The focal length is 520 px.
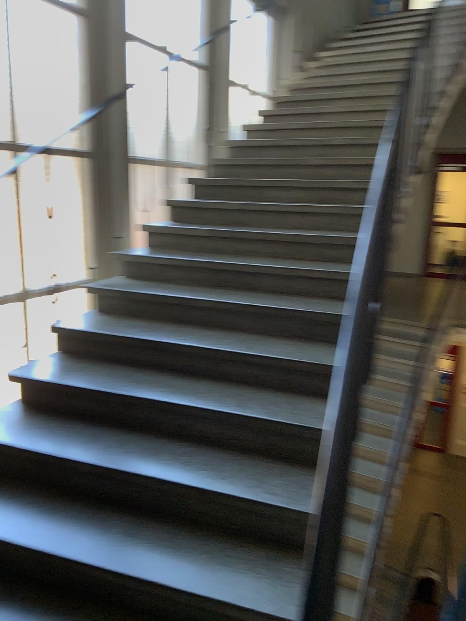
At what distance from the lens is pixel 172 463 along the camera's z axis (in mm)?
1977

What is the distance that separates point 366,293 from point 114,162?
6.77ft

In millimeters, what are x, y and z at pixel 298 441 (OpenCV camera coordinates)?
(261, 541, 2025)

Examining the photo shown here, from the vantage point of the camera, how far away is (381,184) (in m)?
3.02

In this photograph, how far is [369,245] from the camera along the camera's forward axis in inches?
96.0

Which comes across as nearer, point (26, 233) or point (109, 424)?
point (109, 424)

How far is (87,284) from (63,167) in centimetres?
83

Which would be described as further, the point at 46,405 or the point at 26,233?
the point at 26,233

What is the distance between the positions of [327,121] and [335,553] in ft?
13.5

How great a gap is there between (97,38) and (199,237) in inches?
59.5

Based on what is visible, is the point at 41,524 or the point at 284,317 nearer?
the point at 41,524

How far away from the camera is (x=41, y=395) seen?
237cm

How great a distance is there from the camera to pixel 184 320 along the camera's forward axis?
9.02ft

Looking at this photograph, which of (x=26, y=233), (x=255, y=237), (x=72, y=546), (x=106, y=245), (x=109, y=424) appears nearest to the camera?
(x=72, y=546)

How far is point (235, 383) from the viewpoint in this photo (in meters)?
2.36

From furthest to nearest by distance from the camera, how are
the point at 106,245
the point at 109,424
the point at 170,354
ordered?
the point at 106,245
the point at 170,354
the point at 109,424

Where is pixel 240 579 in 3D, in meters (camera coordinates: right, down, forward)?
(0.03, 0.86, 1.60)

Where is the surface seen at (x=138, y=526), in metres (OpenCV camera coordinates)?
(-0.33, 0.80, 1.84)

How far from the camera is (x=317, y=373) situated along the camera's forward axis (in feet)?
7.41

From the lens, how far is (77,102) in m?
3.44

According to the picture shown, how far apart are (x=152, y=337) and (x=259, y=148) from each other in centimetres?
235

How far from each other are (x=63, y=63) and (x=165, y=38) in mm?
1410

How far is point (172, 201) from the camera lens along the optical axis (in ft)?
12.6
